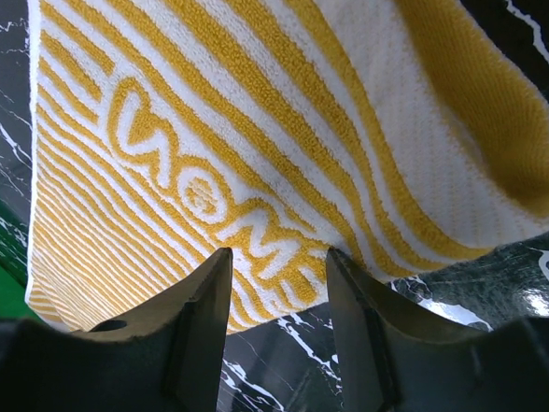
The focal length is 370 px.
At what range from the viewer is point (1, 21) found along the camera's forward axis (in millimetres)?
182

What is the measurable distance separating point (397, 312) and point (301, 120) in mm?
62

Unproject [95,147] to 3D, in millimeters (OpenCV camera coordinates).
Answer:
(-89, -29, 182)

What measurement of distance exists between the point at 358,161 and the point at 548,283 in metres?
0.071

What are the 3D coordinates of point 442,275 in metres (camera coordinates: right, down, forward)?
(0.061, 0.025, 0.131)

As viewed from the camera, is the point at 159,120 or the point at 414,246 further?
the point at 159,120

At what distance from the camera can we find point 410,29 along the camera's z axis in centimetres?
8.4

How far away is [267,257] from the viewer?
16.1 cm

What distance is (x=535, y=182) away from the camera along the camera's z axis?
3.42 inches

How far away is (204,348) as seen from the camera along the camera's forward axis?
0.315ft

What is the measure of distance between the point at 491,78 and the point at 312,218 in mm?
73

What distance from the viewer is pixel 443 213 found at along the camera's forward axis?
0.340 ft

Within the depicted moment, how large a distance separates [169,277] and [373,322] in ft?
0.572

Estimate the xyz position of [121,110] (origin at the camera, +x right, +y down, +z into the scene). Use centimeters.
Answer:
(-6.4, -4.0, 15.4)

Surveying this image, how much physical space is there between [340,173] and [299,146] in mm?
16

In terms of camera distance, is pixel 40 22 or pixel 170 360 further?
pixel 40 22

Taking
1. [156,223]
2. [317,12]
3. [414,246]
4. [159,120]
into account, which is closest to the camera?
[317,12]

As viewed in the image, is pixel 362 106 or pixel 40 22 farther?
pixel 40 22

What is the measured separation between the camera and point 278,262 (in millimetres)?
159

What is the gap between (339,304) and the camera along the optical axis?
117 mm

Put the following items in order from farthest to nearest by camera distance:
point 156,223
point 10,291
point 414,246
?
point 10,291, point 156,223, point 414,246

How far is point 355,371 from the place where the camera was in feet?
0.304

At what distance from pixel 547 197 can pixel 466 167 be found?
2.0 centimetres
